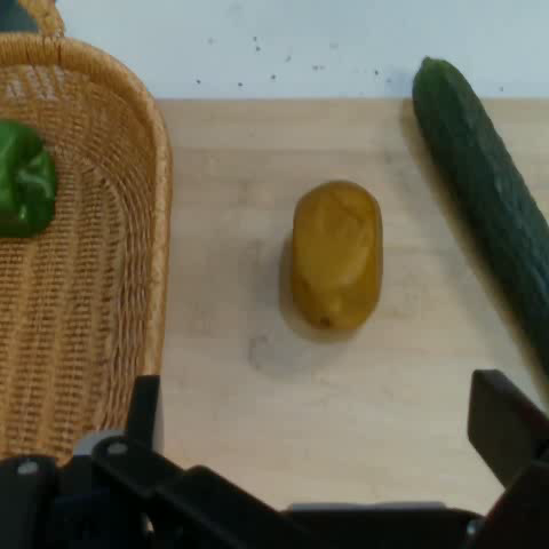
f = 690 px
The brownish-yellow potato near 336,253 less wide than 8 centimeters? yes
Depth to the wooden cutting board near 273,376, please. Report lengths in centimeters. 41.2 centimeters
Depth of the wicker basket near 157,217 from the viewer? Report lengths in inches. 15.1 inches
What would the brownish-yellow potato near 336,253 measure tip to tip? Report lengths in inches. 3.5 inches
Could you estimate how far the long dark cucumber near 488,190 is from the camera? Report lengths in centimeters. 39.6 centimeters
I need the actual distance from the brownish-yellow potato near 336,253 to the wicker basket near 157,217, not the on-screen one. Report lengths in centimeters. 10.1 centimeters
